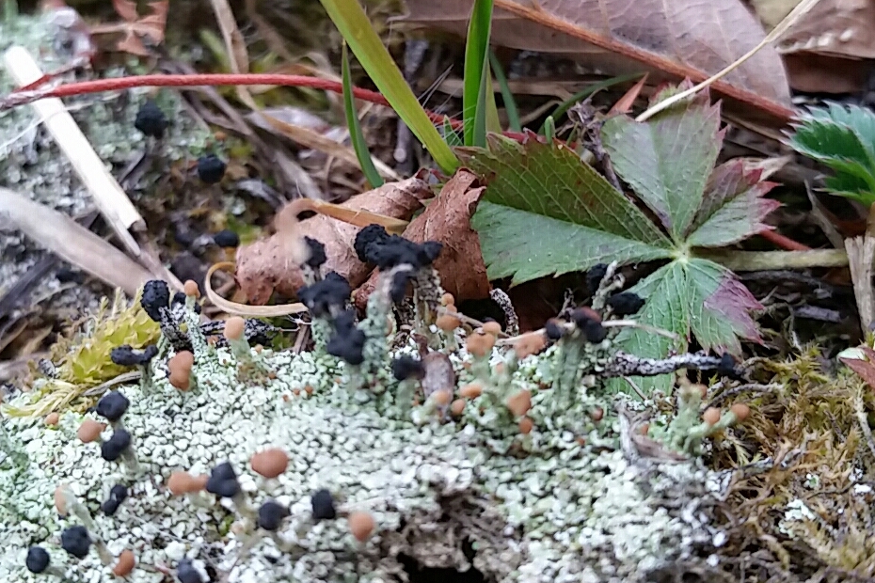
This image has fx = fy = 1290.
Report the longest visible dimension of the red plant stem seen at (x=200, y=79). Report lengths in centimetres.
~3.6 cm.
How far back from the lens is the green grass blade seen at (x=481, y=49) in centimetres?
~8.4 cm.
